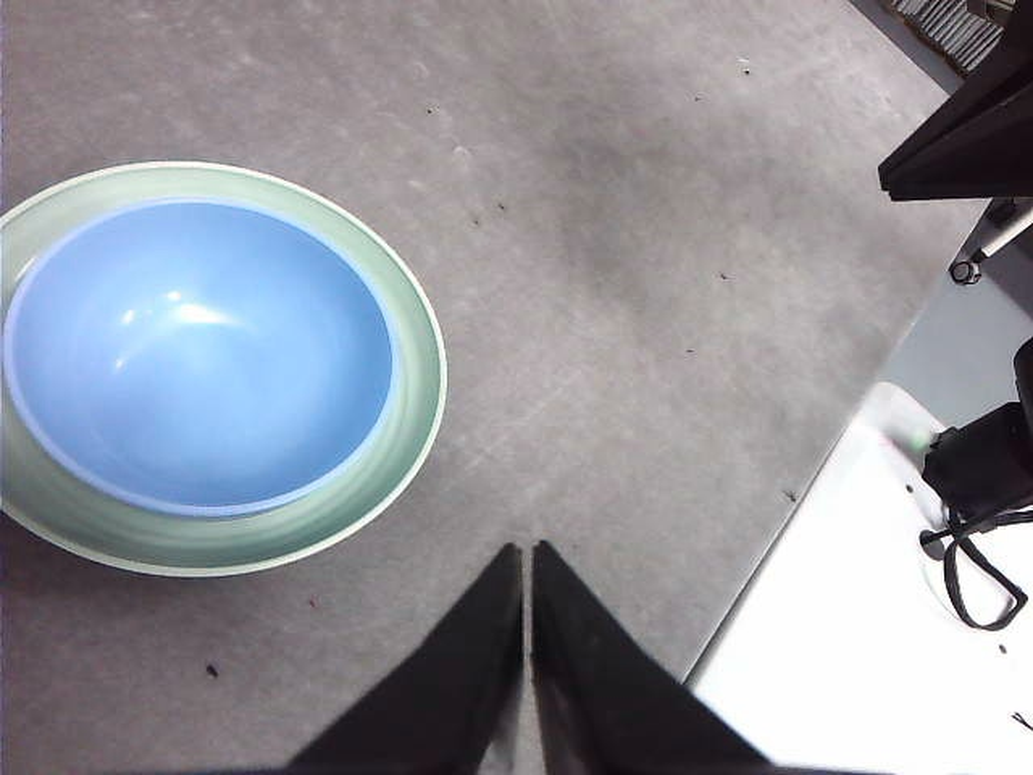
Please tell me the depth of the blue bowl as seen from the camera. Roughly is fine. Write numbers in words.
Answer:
Three hundred twenty-four millimetres
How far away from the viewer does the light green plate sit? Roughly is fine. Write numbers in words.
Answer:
Two hundred sixty-four millimetres
